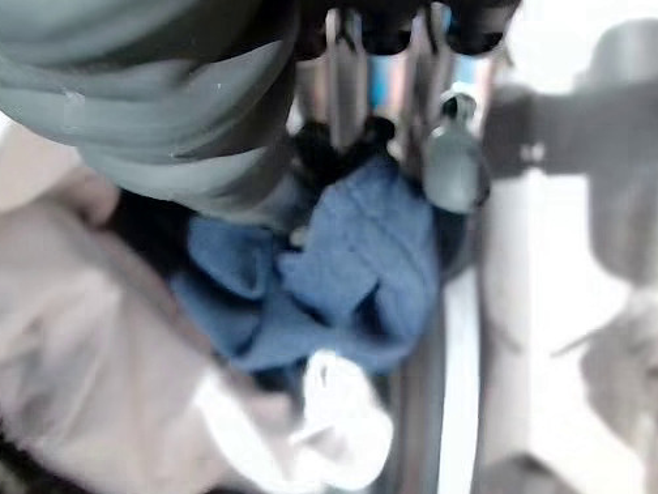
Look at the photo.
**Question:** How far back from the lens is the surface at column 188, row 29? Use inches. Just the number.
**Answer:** 1.9

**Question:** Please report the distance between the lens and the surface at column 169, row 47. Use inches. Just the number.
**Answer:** 2.0

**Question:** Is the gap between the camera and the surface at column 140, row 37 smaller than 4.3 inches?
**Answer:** Yes

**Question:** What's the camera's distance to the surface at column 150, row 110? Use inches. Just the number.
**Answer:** 2.3

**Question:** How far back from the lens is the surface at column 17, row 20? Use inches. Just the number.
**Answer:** 1.6

